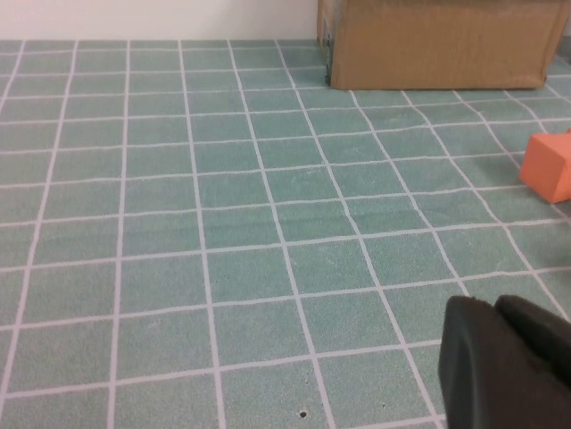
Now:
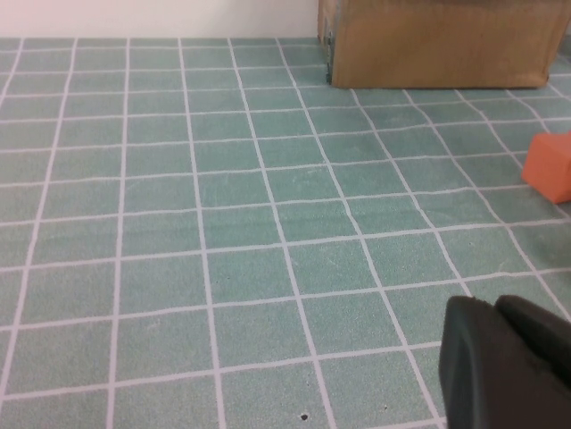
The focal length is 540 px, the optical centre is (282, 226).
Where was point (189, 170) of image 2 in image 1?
[189, 171]
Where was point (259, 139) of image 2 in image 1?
[258, 140]
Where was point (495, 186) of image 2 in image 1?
[493, 186]
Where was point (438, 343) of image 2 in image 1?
[436, 342]
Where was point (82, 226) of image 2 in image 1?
[83, 227]
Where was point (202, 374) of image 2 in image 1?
[202, 373]
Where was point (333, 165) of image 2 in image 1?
[332, 166]
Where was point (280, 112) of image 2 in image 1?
[279, 113]
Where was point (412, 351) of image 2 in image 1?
[410, 349]
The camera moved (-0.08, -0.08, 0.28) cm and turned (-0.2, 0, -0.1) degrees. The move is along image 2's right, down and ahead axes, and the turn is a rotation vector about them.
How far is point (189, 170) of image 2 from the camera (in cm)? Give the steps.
Same point in image 1: (189, 171)
Lens distortion: small
With the camera's turn undone = (189, 171) rotated by (0.2, 0, 0.1) degrees = (189, 169)
Shift in y = 169 - 170 = -1 px, too small to triangulate
Estimated depth: about 38.0 cm
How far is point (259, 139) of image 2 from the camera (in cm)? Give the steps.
Same point in image 1: (258, 140)
Lens distortion: small
With the camera's turn undone = (258, 140) rotated by (0.2, 0, 0.1) degrees = (258, 138)
Shift in x = 258 - 259 = -1 px, too small to triangulate
Estimated depth: about 41.4 cm
